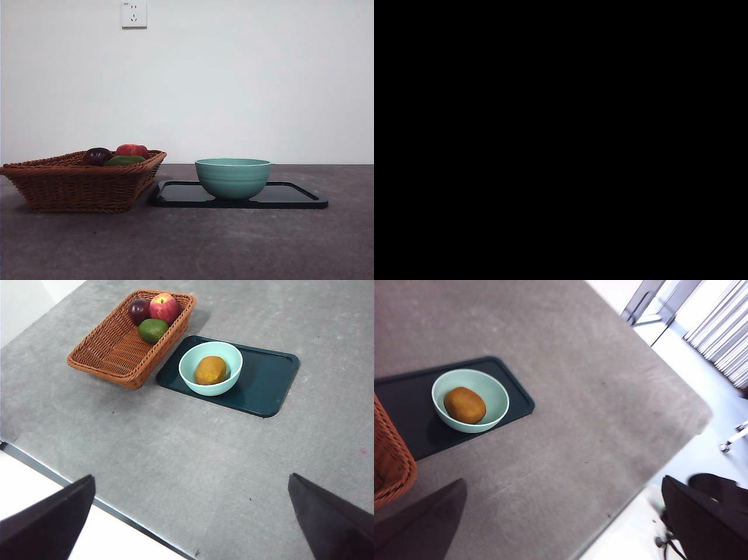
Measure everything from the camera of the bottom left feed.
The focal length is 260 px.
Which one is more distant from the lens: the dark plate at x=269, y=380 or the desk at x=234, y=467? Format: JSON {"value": "dark plate"}
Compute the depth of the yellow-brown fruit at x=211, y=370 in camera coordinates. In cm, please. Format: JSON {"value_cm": 49.3}
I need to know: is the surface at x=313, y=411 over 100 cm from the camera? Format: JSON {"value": false}
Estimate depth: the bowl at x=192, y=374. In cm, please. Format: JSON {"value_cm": 52.5}
